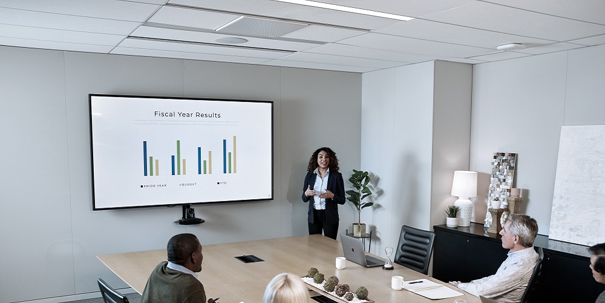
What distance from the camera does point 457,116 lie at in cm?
577

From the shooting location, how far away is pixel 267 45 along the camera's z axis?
477cm

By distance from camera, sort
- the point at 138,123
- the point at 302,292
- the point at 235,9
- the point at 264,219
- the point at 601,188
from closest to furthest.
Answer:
the point at 302,292 → the point at 235,9 → the point at 601,188 → the point at 138,123 → the point at 264,219

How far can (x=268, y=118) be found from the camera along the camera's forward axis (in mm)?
6043

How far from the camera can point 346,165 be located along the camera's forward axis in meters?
6.77

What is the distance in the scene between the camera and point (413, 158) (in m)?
5.89

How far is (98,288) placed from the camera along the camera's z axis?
531cm

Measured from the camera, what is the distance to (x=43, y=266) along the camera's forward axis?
5051mm

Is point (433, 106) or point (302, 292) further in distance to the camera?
point (433, 106)

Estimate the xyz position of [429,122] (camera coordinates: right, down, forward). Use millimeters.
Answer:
(1488, -337, 5625)

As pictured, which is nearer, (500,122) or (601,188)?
(601,188)

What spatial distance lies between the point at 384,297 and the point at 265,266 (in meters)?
1.14

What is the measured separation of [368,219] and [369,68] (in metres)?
2.08

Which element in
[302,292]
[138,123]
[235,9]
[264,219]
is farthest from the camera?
[264,219]

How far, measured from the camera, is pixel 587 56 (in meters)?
4.65

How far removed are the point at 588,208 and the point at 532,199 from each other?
2.17 ft

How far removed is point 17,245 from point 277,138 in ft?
10.3

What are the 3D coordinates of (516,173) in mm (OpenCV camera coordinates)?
(2384, 245, 5324)

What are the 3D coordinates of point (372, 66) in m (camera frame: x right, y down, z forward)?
(0.91, -1.08, 6.15)

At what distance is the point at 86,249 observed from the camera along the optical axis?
524 cm

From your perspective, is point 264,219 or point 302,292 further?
point 264,219

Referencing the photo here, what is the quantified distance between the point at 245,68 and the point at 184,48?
46.8 inches

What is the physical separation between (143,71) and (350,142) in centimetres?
293
